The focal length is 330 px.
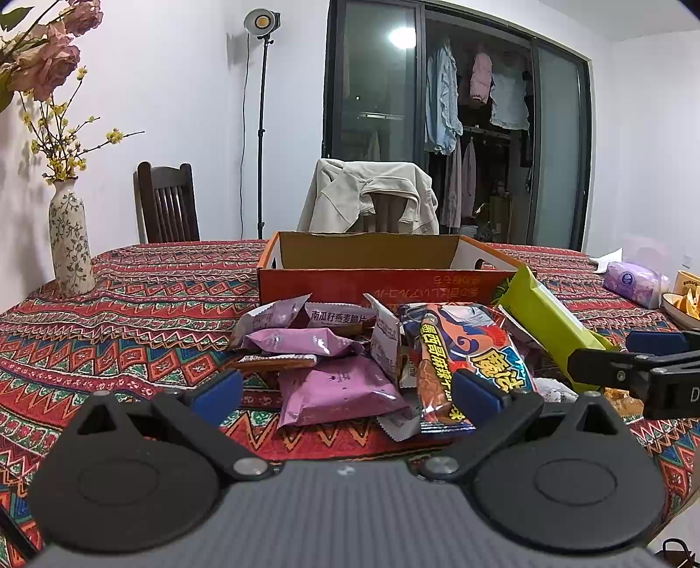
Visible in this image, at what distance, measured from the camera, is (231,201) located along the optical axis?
175.7 centimetres

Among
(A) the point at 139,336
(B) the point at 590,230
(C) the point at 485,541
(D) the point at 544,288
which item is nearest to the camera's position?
(C) the point at 485,541

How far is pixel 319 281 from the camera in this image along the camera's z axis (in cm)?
32.6

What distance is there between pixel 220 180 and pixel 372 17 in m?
1.621

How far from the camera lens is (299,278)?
1.058ft

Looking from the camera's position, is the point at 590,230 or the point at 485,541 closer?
the point at 485,541

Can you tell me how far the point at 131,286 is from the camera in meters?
0.450

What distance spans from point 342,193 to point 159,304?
3.349ft

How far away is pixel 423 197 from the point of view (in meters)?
1.329

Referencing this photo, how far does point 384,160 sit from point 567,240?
6.016 ft

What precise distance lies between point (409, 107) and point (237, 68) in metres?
1.186

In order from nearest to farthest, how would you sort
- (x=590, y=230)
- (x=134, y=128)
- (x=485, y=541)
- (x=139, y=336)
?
(x=485, y=541) → (x=139, y=336) → (x=134, y=128) → (x=590, y=230)

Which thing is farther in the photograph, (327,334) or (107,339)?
(107,339)

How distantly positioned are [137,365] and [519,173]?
4316 mm

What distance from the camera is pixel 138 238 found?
83.1 cm

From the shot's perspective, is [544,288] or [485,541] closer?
[485,541]

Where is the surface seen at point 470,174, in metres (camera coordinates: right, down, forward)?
(1.322, -1.250, 3.185)

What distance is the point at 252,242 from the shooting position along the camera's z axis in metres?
0.764

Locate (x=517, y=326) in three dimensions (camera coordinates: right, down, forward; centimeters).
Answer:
(15.5, 3.2, 26.8)

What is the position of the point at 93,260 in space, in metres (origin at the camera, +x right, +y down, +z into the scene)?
(-0.577, -0.070, 0.578)

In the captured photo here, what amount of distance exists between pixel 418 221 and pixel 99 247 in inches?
46.25

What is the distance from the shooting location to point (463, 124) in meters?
2.927

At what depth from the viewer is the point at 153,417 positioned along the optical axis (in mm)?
74
